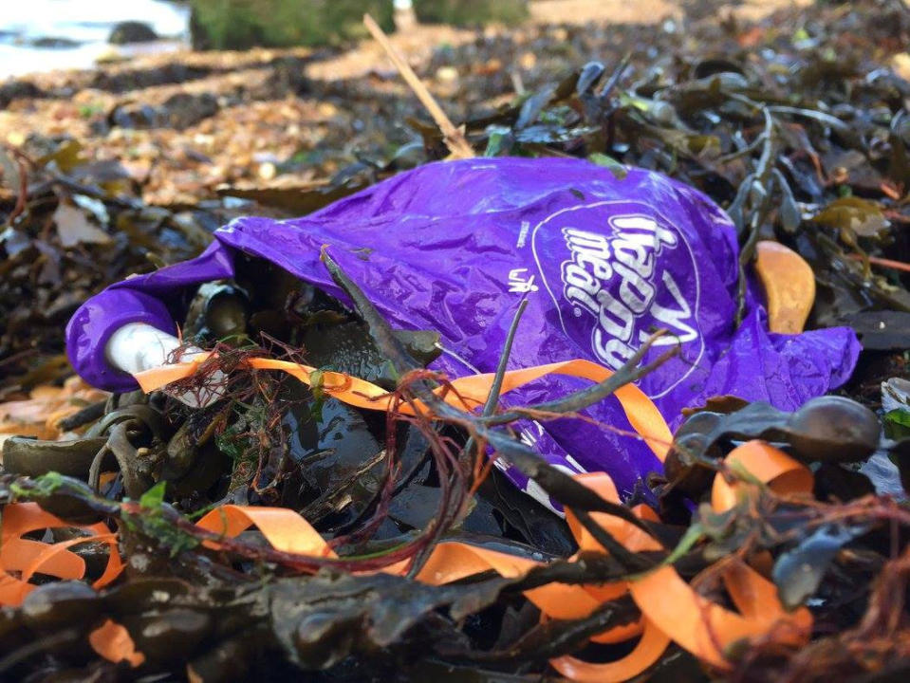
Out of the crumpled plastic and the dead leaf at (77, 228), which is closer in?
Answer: The crumpled plastic
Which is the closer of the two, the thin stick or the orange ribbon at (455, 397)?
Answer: The orange ribbon
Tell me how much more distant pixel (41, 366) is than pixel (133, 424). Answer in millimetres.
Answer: 124 millimeters
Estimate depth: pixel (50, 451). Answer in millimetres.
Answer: 319 millimeters
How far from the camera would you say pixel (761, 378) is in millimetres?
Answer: 344 millimeters
